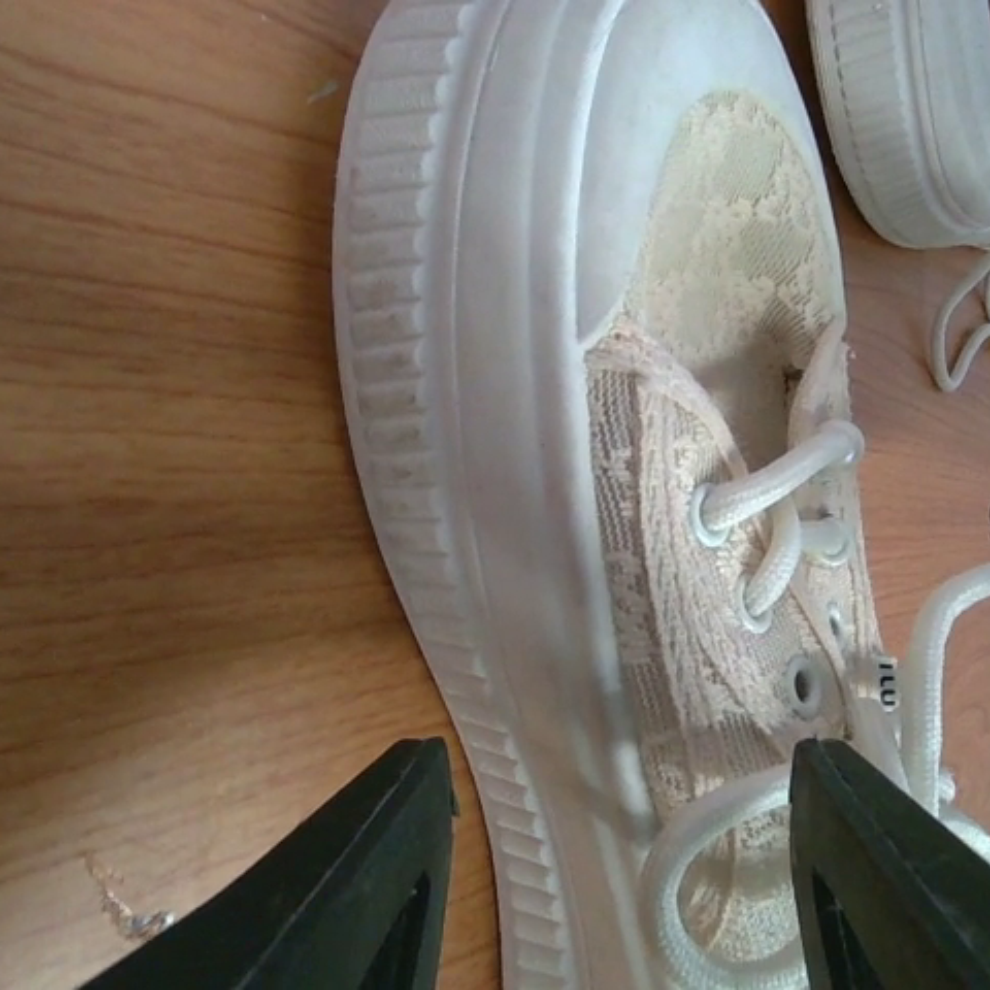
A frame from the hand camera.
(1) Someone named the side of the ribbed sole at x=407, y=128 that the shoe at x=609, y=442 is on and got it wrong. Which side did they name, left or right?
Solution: left
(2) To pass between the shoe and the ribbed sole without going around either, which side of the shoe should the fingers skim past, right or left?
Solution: left
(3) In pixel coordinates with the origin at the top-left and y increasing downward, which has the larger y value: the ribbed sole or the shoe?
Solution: the shoe
